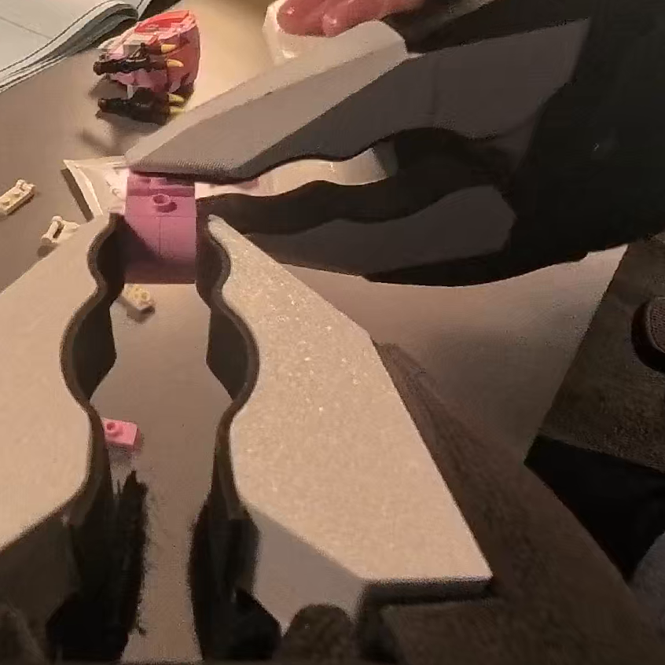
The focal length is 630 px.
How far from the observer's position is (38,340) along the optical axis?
8.7cm

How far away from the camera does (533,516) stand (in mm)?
81

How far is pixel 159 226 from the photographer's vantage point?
133 mm

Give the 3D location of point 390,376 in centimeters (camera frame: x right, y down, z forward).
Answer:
(0.7, 0.6, 9.5)

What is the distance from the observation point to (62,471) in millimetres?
70

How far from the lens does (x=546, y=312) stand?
323 millimetres

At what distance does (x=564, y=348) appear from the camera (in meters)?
0.307

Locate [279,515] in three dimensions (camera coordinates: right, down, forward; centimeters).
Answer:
(-0.7, 2.0, 7.3)

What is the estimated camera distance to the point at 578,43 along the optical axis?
0.151m

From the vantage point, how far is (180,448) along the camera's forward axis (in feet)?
0.670

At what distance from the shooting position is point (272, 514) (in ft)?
0.239
